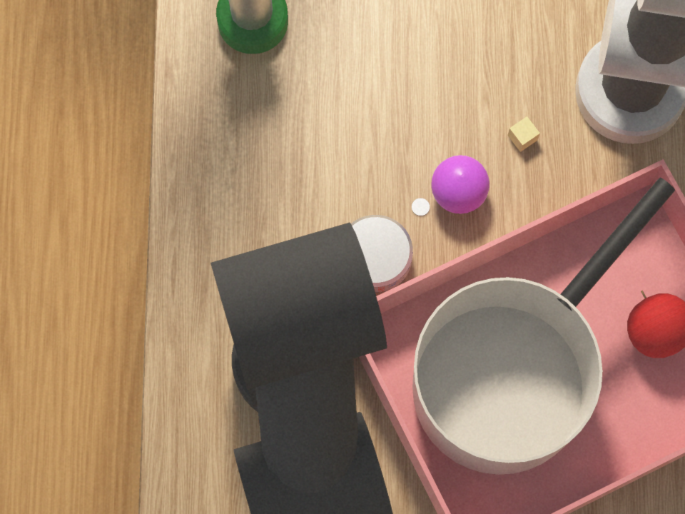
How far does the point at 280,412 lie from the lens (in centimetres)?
130.7

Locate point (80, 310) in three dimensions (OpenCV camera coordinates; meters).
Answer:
(-0.418, 0.085, 2.682)

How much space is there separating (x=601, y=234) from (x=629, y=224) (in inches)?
5.40

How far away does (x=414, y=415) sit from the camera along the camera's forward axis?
1882 millimetres

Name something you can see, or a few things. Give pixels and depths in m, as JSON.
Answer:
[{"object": "ball", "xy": [460, 184], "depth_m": 1.887}, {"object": "cube", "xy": [524, 133], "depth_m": 1.944}]

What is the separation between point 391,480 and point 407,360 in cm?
13.8

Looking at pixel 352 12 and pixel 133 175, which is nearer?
pixel 352 12

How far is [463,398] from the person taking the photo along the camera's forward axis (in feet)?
6.176

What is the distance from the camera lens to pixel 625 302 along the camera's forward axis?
191.5 centimetres

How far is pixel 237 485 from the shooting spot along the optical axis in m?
1.864

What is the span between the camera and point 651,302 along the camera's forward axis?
6.067 ft

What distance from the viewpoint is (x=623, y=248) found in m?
1.803

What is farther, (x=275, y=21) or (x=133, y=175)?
(x=133, y=175)

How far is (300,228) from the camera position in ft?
6.369

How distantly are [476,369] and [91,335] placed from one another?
0.955 m

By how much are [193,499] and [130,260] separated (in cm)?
90.0

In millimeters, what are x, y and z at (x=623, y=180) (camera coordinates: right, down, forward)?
(315, -86, 1878)
